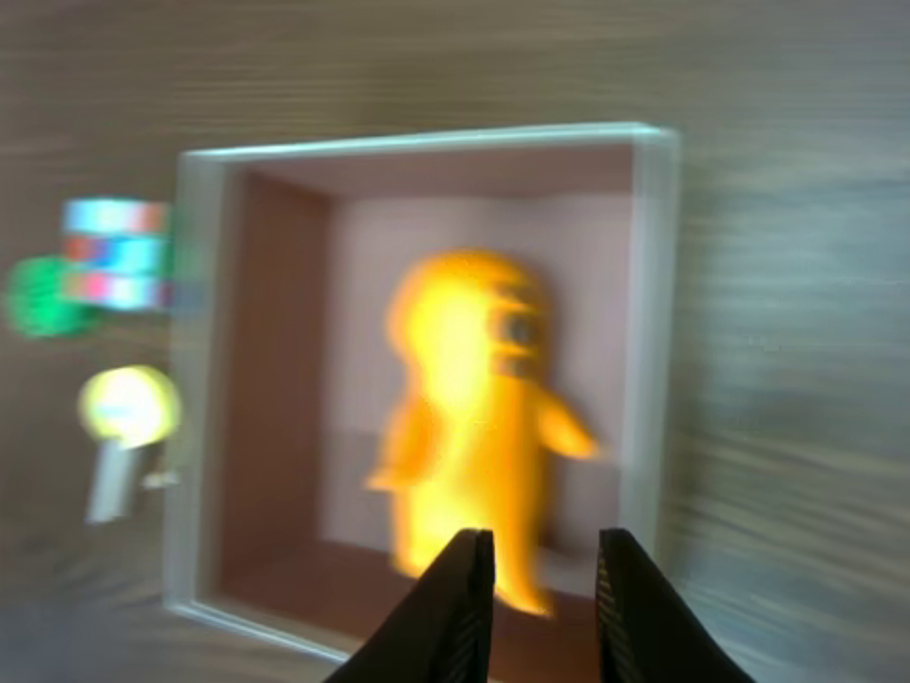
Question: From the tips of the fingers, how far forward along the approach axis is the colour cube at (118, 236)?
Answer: 0.237 m

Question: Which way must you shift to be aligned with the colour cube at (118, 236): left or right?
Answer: Left

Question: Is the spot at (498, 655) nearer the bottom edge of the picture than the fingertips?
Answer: Yes

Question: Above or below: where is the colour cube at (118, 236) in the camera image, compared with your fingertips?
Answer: Above

